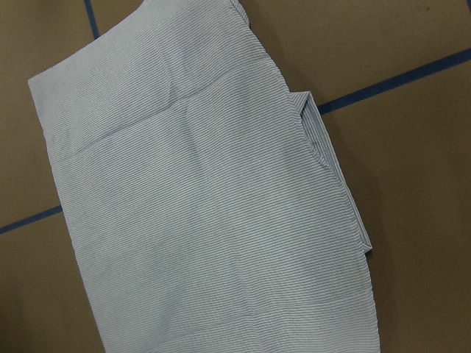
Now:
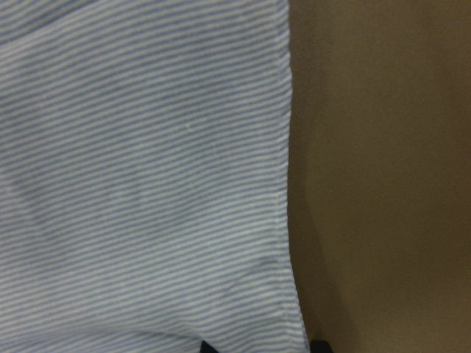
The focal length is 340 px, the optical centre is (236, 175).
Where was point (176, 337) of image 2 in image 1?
out of view
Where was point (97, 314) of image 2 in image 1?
out of view
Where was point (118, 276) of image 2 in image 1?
out of view
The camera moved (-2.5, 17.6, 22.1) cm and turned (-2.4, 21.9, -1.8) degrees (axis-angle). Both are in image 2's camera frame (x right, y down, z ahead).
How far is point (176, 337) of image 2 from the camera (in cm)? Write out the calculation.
In image 1: out of view, so can't triangulate
Estimated depth ≈ 14.9 cm
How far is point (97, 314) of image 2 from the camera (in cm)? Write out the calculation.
In image 1: out of view, so can't triangulate
Estimated depth ≈ 14.5 cm
